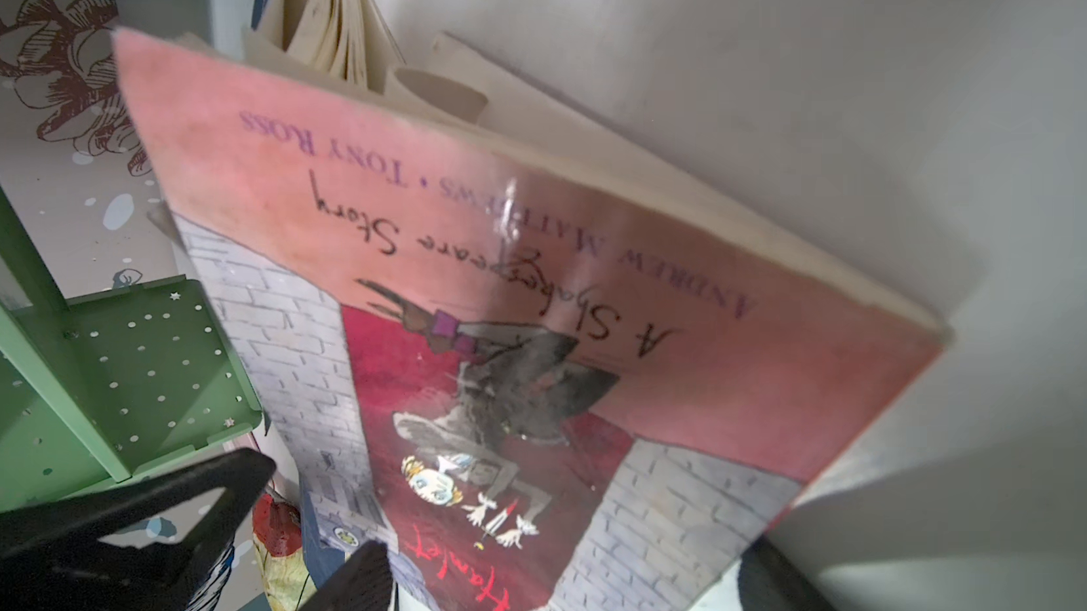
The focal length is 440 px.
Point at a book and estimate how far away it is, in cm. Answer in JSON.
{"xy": [564, 369], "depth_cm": 8.5}
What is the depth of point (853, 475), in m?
0.074
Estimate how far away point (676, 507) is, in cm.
9.0
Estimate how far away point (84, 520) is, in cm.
13.8
